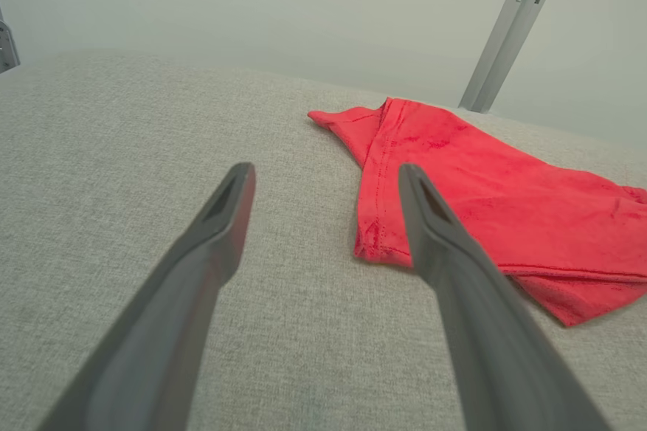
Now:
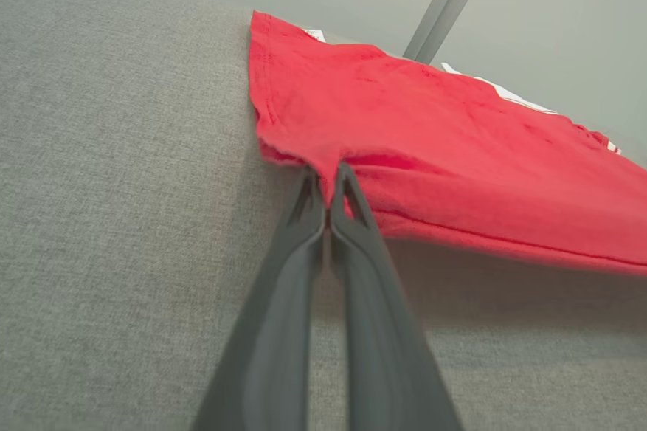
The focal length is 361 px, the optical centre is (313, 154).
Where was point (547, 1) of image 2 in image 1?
[618, 27]
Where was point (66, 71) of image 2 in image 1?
[126, 179]
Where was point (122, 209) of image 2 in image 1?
hidden
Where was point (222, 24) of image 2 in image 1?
[271, 106]
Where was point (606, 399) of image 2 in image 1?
out of view
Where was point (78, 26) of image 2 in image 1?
[139, 128]
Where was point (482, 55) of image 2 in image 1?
[551, 91]
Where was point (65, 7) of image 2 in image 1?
[128, 109]
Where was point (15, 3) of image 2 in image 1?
[86, 111]
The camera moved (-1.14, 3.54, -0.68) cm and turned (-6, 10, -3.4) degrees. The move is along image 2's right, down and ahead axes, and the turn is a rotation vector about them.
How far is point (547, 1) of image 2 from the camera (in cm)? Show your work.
Same point in image 1: (618, 27)
Lens distortion: too large to triangulate
Depth by eye ≈ 72.2 cm
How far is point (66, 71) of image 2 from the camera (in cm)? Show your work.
Same point in image 1: (126, 179)
Lens distortion: small
With the camera's turn undone = (126, 179) rotated by (6, -10, 3.4) degrees = (37, 127)
Parallax in y = 127 − 71 = 56 px
Pixels from centre = 127 − 154 = -27 px
Depth = (focal length × move down − pixels from centre × move ahead) / parallax = (361 × 3.54 − (-27) × (-0.68)) / 56 = (1277.94 − 18.36) / 56 = 1259.58 / 56 = 22.5 cm
